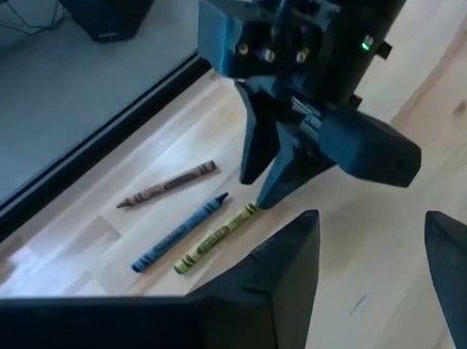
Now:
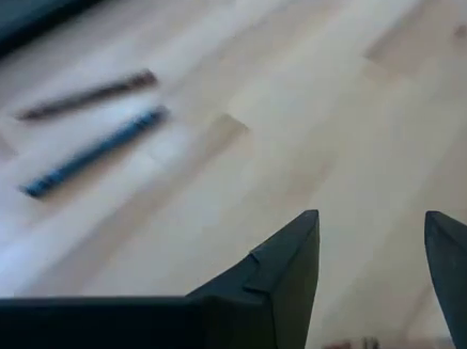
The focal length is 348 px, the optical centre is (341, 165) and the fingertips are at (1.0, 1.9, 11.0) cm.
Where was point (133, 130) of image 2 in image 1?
[204, 215]
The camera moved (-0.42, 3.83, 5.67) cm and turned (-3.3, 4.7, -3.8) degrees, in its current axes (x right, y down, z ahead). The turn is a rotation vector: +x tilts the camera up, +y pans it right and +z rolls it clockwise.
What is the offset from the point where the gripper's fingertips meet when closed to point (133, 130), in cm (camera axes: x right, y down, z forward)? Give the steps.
Same point in image 1: (204, 215)
Lens distortion: small
Corrected for the turn = (204, 215) rotated by (3.3, -4.7, 3.8) degrees = (168, 186)
Disparity in y = 186 − 130 = 56 px
Pixels from centre = 186 − 165 = 21 px
Depth = (focal length × move down − pixels from centre × move ahead) / disparity = (348 × 3.83 − 21 × 5.67) / 56 = (1332.84 − 119.07) / 56 = 1213.77 / 56 = 21.7 cm
Right of the camera ≈ -13.2 cm
Down from the camera ≈ -2.2 cm
Offset = (right, down, depth) − fingertips = (-13.2, -2.2, 21.7) − (1.0, 1.9, 11.0) = (-14.2, -4.1, 10.7) cm
Between the fingers? no
